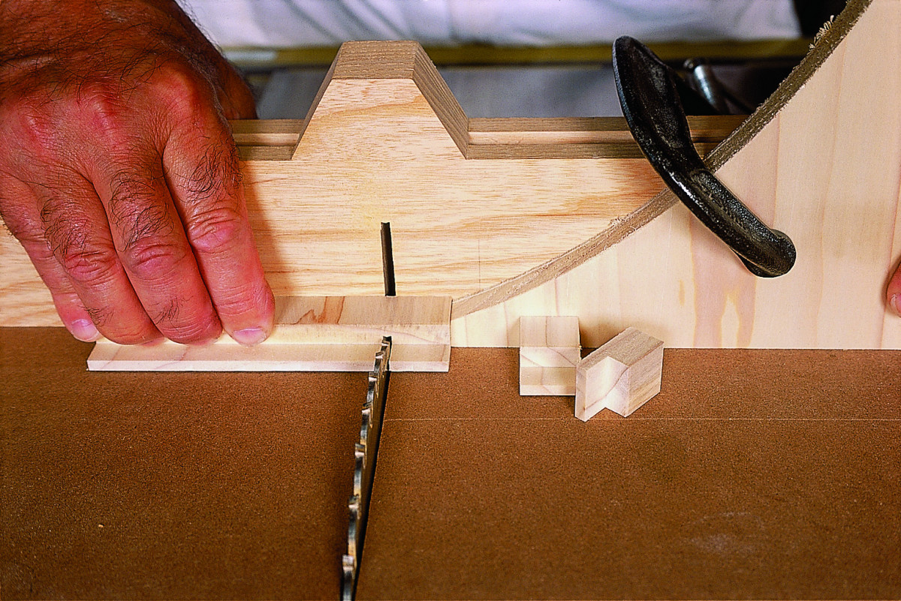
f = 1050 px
How far away from the viewer does the black cast iron handle sit?
13.1in
The black cast iron handle length?
3.6in
